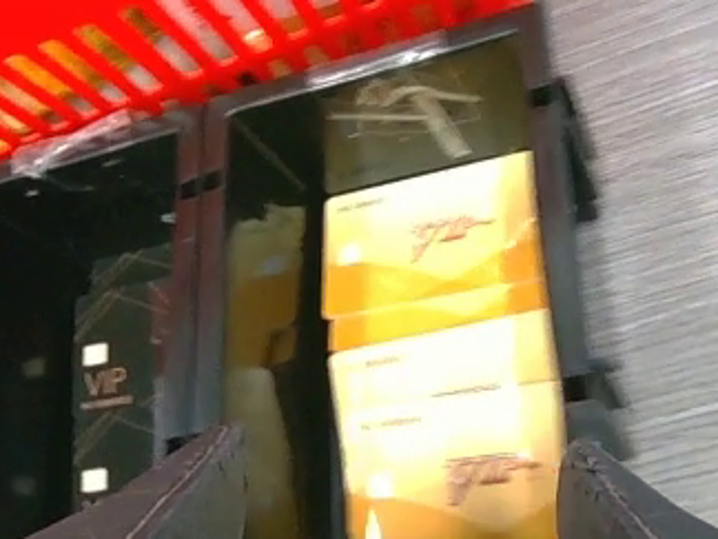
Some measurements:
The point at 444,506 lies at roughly 0.285 m from the camera.
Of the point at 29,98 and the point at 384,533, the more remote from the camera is the point at 29,98.
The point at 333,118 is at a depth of 0.303 m.
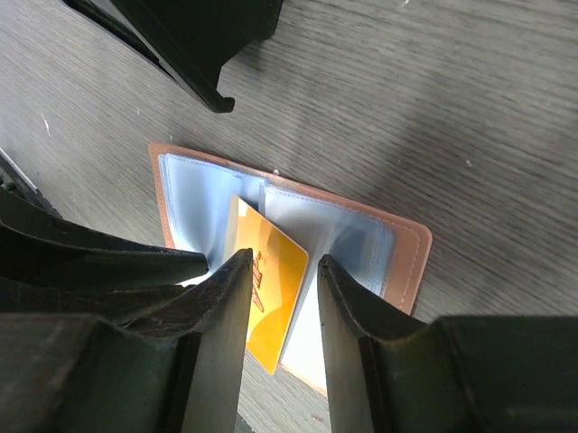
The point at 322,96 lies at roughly 0.134 m from the camera.
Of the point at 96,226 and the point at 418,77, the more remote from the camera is the point at 96,226.
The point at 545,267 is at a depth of 0.105 m.
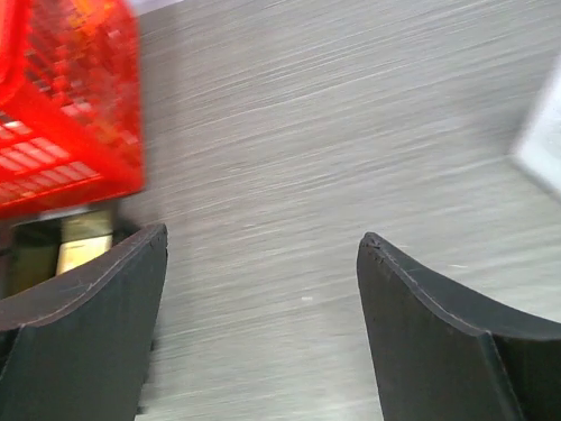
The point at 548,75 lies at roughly 0.415 m from the camera.
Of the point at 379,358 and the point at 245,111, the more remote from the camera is the point at 245,111.
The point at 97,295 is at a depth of 0.091 m.
